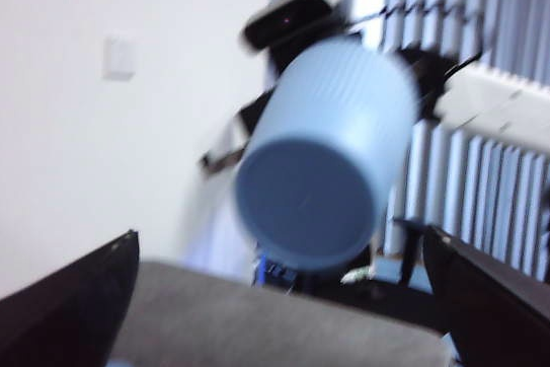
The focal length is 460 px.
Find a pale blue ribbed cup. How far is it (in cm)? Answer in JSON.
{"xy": [330, 139], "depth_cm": 18.1}
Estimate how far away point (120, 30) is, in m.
1.08
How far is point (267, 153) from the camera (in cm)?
18.9
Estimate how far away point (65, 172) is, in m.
0.99
